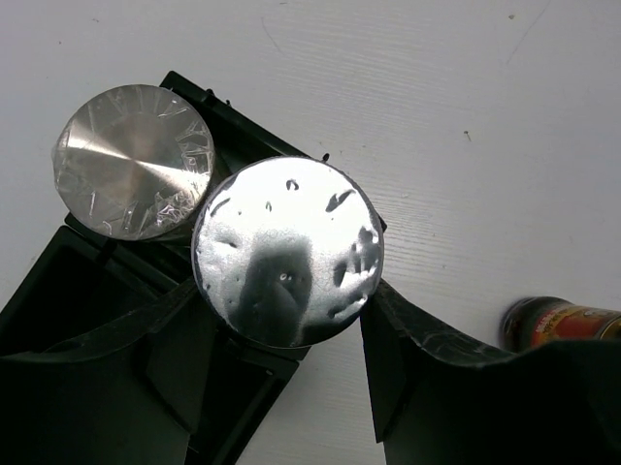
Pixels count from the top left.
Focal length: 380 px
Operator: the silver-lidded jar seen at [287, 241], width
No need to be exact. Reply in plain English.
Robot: The silver-lidded jar seen at [287, 241] is roughly 55 mm across.
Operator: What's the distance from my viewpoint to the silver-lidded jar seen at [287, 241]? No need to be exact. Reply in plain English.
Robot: The camera sees the silver-lidded jar seen at [287, 241] at a depth of 111 mm.
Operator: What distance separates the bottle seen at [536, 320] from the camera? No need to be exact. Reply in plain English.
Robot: The estimated depth of the bottle seen at [536, 320] from the camera is 273 mm.
